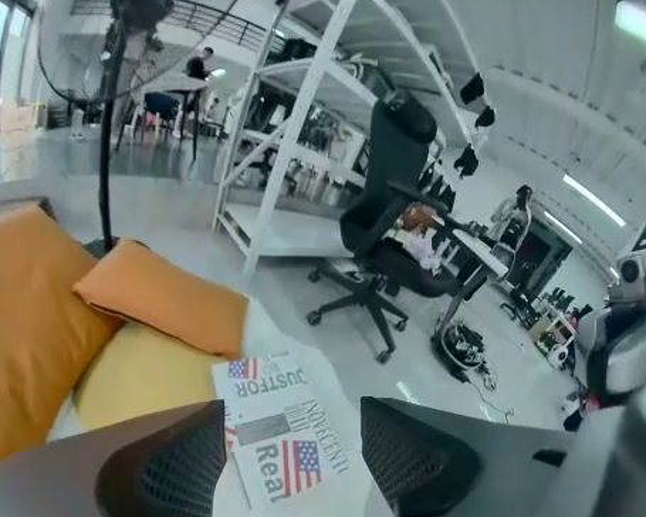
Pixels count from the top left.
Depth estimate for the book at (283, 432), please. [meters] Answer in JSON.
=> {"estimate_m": 0.271}
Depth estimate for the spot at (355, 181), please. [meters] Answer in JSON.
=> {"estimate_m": 1.202}
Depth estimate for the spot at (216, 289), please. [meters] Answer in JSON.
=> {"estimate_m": 0.467}
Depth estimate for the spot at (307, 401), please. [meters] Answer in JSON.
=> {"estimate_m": 0.337}
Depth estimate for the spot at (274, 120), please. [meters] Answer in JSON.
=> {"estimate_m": 1.548}
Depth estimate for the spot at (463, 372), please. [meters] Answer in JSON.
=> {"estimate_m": 1.102}
